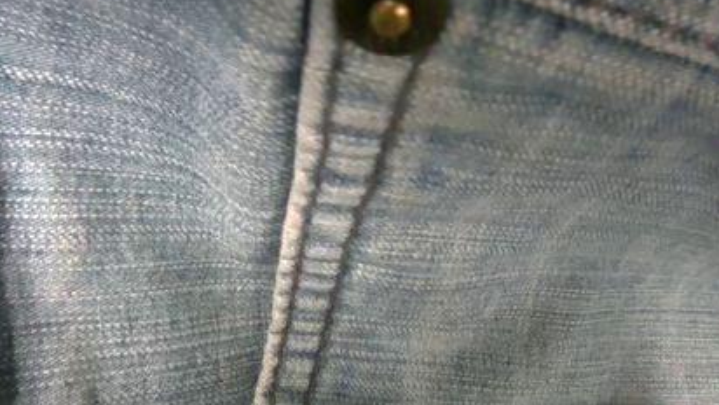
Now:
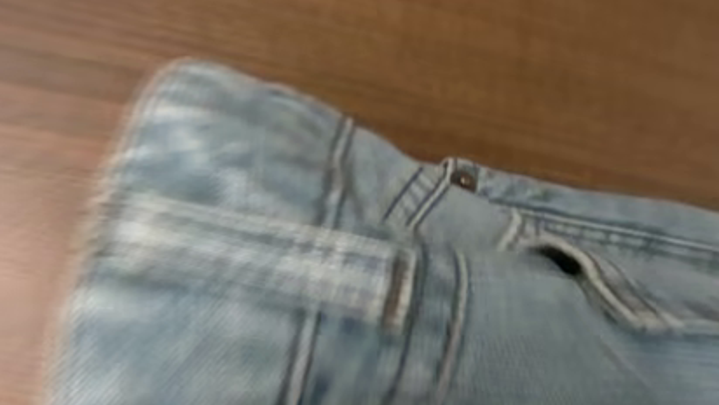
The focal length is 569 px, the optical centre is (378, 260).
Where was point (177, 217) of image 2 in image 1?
out of view
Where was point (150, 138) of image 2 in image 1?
out of view
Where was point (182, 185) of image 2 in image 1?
out of view
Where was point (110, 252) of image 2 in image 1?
out of view
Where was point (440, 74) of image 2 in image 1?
out of view
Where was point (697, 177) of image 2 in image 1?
out of view
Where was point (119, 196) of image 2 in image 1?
out of view
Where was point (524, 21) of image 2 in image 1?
out of view
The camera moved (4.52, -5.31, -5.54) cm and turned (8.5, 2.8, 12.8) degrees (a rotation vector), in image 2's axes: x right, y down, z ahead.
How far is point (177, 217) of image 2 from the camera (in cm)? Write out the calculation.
Match in image 1: out of view, so can't triangulate
Depth ≈ 18.3 cm
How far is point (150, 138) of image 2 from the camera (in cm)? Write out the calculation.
Match in image 1: out of view, so can't triangulate
Depth ≈ 18.7 cm
